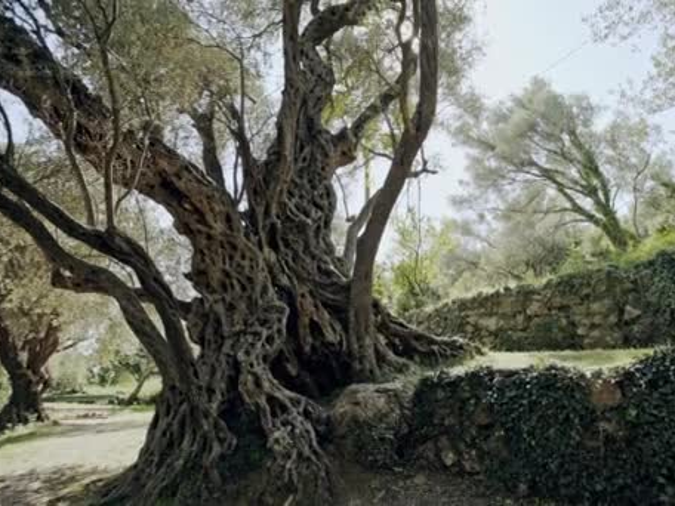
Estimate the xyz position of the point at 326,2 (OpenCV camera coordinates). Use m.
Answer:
(-0.19, -4.63, 8.55)

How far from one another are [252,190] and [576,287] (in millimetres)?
6080

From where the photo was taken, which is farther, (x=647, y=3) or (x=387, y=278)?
(x=387, y=278)

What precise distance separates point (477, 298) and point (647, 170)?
374 inches

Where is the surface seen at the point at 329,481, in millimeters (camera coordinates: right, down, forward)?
(-74, 2348, 4759)

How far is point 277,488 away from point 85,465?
5.65m

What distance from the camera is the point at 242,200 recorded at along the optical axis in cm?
658

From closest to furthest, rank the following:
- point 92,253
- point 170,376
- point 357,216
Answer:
point 170,376
point 357,216
point 92,253

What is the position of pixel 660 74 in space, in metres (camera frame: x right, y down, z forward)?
(7.20, -3.97, 9.81)

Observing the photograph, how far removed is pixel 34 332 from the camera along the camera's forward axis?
46.3 feet

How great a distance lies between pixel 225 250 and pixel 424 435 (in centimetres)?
331

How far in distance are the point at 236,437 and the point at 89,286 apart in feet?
7.83

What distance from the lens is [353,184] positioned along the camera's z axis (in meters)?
10.9

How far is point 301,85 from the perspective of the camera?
623cm

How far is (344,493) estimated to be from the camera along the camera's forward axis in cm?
470

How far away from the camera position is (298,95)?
6.14 meters

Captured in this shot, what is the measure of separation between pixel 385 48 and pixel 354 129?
4.62 feet

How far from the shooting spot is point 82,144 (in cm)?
580

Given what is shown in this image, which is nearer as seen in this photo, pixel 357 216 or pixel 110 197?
pixel 110 197

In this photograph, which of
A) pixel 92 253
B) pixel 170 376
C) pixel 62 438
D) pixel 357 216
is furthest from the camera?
pixel 62 438

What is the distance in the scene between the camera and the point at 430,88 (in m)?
4.64

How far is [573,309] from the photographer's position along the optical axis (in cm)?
831

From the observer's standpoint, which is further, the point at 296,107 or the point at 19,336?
the point at 19,336
